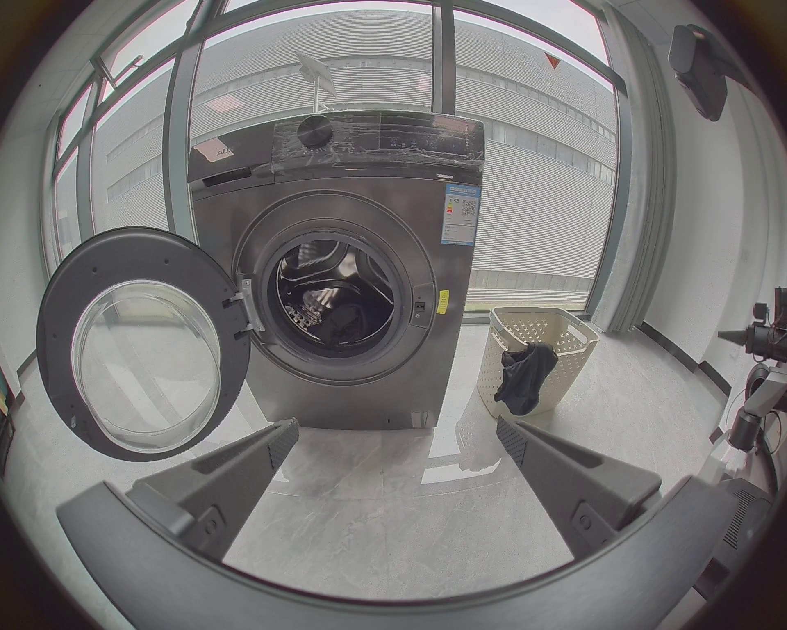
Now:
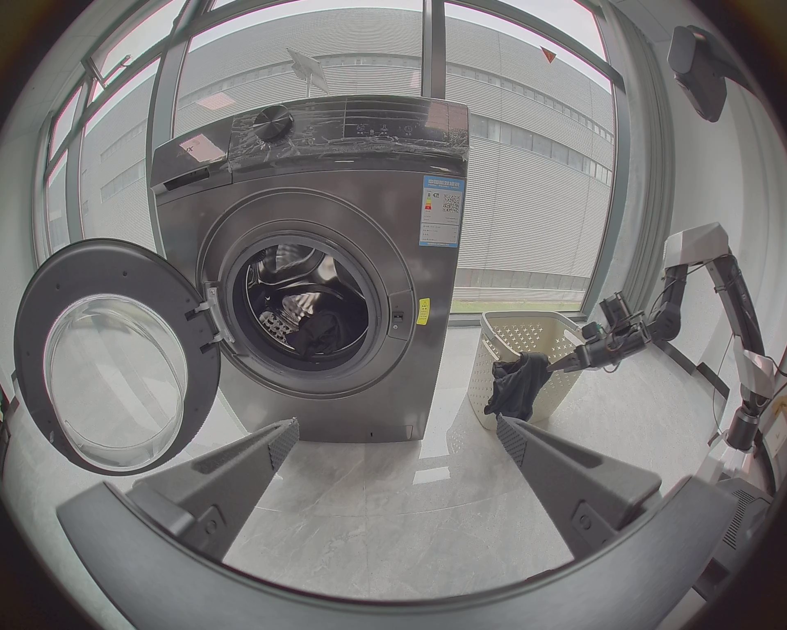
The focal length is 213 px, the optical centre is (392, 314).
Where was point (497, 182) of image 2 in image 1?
[503, 186]
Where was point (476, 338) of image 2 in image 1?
[484, 334]
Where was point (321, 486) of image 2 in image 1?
[340, 471]
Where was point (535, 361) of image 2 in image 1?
[542, 350]
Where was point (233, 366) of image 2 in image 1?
[261, 354]
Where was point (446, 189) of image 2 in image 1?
[465, 196]
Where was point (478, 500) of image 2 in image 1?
[489, 484]
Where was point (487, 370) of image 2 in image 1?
[496, 361]
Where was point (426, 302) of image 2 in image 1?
[445, 293]
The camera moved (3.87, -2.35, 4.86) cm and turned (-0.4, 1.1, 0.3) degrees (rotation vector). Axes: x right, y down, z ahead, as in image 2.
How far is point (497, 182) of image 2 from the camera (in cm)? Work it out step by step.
Same point in image 1: (503, 186)
Lens distortion: too large to triangulate
Depth by eye ~ 95.5 cm
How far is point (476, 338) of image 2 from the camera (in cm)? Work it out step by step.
Same point in image 1: (484, 334)
Lens distortion: small
With the camera's turn undone = (484, 334) rotated by (0.4, -1.1, -0.3) degrees = (479, 332)
Shift in y = 332 - 338 = -6 px, too small to triangulate
Depth by eye ~ 116.3 cm
